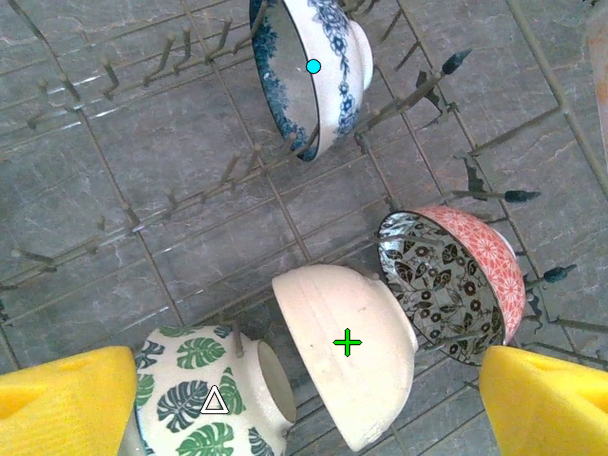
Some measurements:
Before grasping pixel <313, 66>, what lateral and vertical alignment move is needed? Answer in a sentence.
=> Jog 0 centimetres right and 6 centimetres up.
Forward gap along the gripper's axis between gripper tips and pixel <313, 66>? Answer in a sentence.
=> I'd say 15 centimetres.
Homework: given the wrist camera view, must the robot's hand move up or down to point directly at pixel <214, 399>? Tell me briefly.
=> Down, in the image.
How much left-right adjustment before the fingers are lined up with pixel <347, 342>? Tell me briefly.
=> 2 centimetres right, more or less.
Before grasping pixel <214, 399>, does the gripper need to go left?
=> yep
